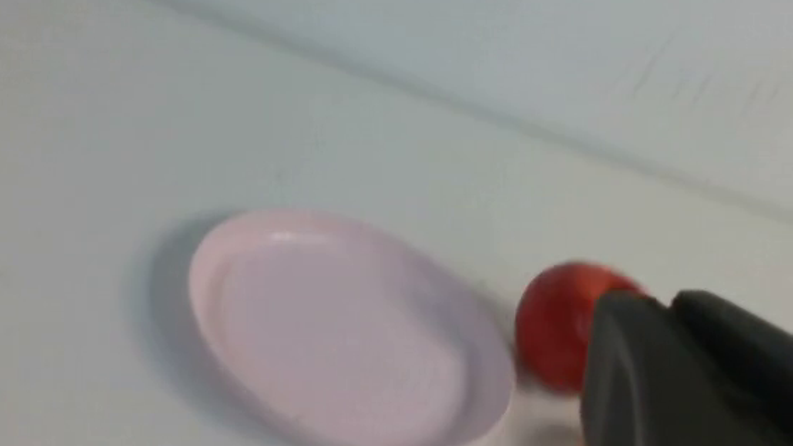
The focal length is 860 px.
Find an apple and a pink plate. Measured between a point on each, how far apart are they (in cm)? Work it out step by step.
Apple: at (564, 322), depth ≈ 49.6 cm
Pink plate: at (345, 335), depth ≈ 48.7 cm
Difference in the image plane ≈ 12.6 cm
Depth difference = 49.6 − 48.7 = 0.9 cm
Total distance = √(difference in the image plane² + depth difference²) = √(12.6² + 0.9²) = 12.6 cm
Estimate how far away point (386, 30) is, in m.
0.773
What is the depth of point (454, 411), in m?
0.468
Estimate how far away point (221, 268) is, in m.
0.487
